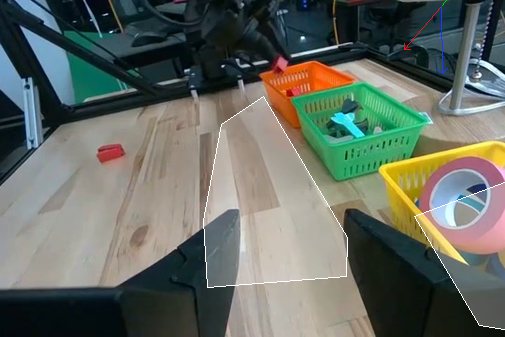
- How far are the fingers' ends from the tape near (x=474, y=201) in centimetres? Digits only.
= 19.6
